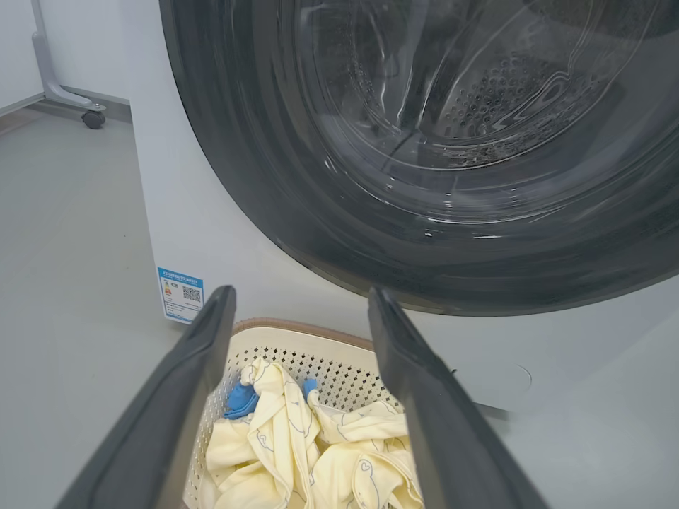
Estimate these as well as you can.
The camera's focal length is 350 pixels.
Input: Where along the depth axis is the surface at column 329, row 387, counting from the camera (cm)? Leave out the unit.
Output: 47
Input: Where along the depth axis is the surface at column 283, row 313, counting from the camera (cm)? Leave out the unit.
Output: 45
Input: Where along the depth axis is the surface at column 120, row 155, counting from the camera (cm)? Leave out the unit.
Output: 84
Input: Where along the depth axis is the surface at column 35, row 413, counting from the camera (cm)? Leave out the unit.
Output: 39
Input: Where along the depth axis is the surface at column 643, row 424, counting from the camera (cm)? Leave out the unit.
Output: 62
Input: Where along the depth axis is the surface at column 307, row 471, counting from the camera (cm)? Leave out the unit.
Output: 37
